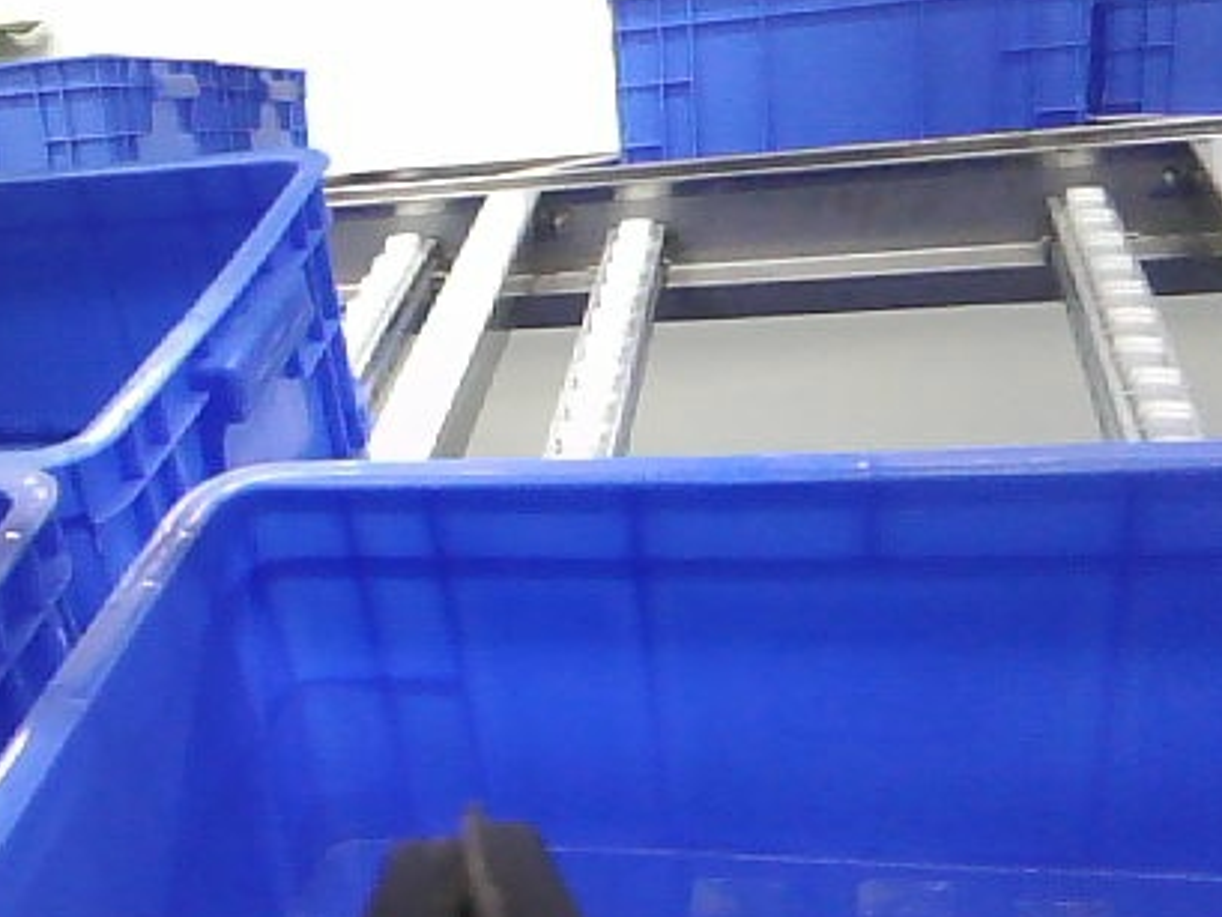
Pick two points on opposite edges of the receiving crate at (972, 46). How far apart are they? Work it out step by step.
Real size ~ 41.3 cm
Edge pixels: (621, 81), (1088, 34)
Size in the image = sqrt((1088 - 621)**2 + (81 - 34)**2) = 469 px
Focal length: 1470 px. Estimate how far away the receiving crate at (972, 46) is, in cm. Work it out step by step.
Distance = focal length * real size / size in the image = 1470 * 41.3 / 469 = 129.4 cm
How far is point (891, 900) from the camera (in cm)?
49.6
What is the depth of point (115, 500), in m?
0.53
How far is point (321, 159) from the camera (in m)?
0.76
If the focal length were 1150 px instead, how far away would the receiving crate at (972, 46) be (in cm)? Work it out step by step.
Distance = focal length * real size / size in the image = 1150 * 41.3 / 469 = 101.3 cm
